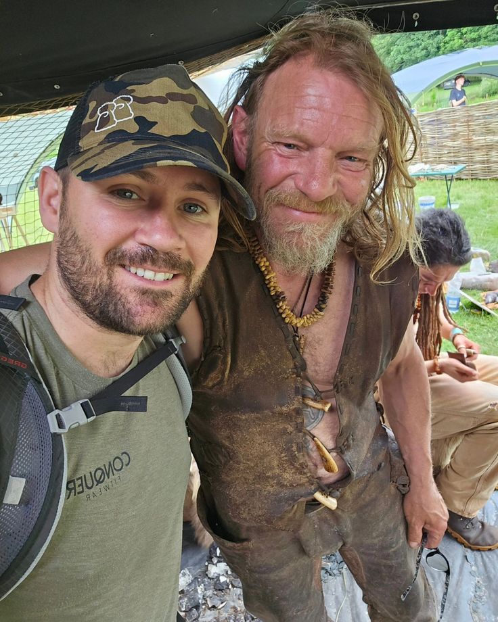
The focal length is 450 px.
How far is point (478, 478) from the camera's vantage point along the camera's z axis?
292 cm

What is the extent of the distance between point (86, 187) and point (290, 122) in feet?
2.16

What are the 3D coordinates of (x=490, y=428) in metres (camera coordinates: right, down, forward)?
(1.52, 0.74, 2.85)

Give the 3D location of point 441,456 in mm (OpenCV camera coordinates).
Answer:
(1300, 985, 3068)

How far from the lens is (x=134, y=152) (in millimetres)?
815

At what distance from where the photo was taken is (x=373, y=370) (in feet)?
5.10

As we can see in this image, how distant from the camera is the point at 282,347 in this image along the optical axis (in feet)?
4.55

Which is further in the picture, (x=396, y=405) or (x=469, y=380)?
(x=469, y=380)

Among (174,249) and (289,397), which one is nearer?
(174,249)

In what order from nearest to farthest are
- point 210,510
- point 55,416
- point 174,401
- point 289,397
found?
point 55,416, point 174,401, point 289,397, point 210,510

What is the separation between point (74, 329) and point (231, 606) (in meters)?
2.31

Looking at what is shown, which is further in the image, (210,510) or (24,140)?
(24,140)

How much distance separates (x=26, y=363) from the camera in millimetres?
773

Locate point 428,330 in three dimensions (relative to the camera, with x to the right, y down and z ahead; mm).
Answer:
(1220, 131, 3086)

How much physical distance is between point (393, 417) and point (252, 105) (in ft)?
4.39

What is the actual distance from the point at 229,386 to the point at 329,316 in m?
0.43

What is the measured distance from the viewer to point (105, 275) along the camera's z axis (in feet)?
2.82

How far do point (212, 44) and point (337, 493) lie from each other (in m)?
1.81

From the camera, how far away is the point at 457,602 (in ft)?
8.40

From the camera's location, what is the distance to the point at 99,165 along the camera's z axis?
815 millimetres

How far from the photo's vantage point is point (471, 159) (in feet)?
24.6

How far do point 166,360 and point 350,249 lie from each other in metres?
0.83

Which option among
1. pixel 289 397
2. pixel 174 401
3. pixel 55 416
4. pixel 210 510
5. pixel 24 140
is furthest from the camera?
pixel 24 140
